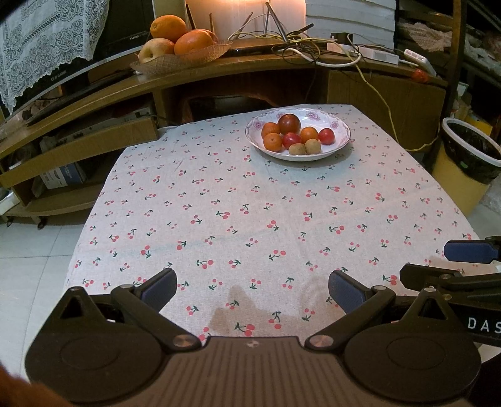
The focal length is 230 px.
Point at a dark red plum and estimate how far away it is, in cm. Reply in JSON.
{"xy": [289, 124], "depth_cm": 37.7}
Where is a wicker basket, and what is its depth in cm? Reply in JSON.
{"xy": [163, 64], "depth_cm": 36.3}
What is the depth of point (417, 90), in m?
0.466
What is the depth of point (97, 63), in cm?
47.3
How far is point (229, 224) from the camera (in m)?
0.283
